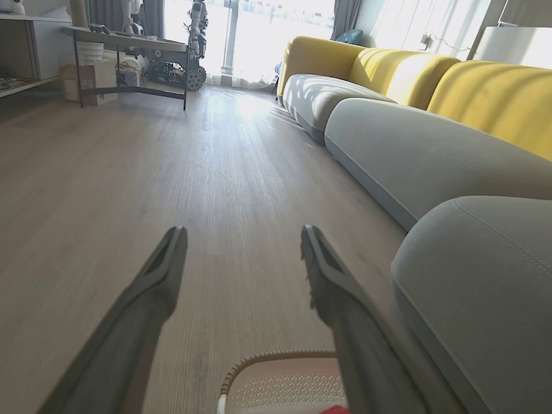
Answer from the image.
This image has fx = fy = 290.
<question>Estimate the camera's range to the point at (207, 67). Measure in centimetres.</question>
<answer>About 338.9 centimetres.</answer>
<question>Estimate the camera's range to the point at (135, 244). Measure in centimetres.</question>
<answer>About 75.9 centimetres.</answer>
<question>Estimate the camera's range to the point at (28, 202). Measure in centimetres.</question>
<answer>About 81.5 centimetres.</answer>
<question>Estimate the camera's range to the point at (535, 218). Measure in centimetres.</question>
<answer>About 52.2 centimetres.</answer>
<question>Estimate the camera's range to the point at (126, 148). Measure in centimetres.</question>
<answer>About 130.4 centimetres.</answer>
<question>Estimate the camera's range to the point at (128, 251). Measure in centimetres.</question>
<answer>About 73.0 centimetres.</answer>
